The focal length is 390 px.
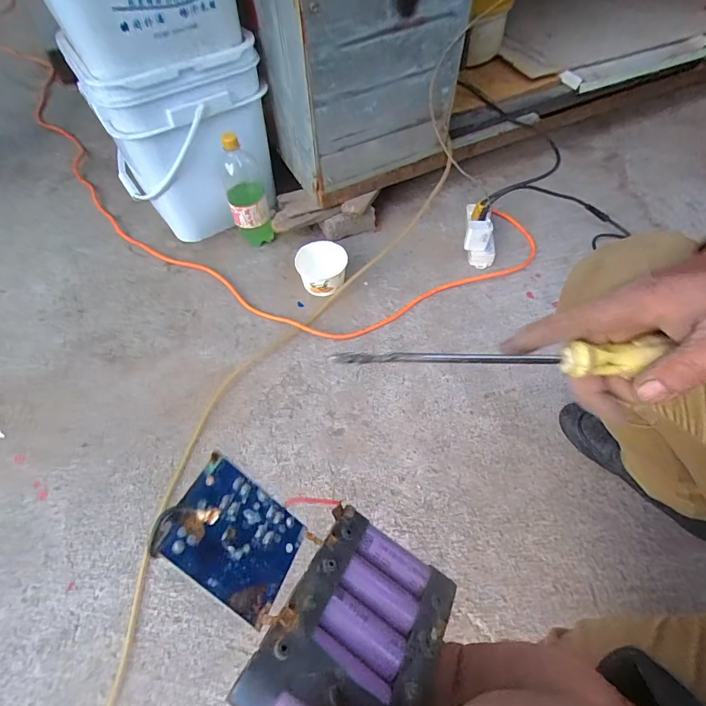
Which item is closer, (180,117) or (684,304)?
(684,304)

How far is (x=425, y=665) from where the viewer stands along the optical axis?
167 millimetres

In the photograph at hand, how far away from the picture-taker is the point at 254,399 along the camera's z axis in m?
0.70

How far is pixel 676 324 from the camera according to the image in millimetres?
229

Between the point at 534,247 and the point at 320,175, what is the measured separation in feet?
1.62

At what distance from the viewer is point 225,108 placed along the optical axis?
0.72 metres

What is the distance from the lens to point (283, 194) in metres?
0.84

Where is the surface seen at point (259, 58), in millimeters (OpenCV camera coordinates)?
(-170, -537, 713)

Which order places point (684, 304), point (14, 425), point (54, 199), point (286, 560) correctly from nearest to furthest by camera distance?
point (286, 560) → point (684, 304) → point (14, 425) → point (54, 199)

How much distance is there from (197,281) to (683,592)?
96.4cm

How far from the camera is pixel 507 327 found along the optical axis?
29.78 inches

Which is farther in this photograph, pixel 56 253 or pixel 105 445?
pixel 56 253

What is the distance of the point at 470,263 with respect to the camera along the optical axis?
2.761 ft

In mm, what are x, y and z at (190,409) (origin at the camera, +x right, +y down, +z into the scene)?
(-288, 99, 692)

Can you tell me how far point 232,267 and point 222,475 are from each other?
73.5 centimetres

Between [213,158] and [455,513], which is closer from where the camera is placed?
[455,513]

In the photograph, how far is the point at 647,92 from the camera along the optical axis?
105.3cm

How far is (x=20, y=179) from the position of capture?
40.33 inches

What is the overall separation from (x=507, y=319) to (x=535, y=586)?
45.5cm

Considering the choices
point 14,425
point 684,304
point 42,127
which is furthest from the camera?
point 42,127

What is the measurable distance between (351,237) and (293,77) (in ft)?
1.03

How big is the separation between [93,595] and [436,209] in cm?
96.3

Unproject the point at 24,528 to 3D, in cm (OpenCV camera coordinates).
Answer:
(-49.7, 26.6, 59.2)
